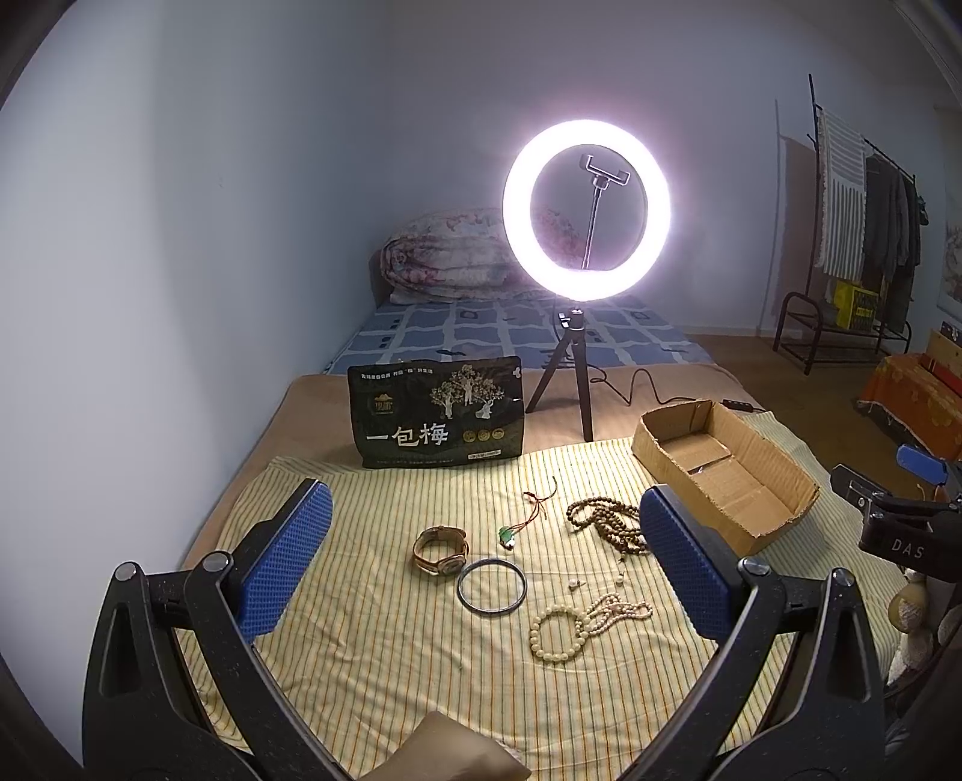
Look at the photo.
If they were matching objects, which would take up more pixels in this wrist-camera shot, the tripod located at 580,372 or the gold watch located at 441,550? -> The gold watch.
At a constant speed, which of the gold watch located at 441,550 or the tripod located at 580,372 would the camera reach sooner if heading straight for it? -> The gold watch.
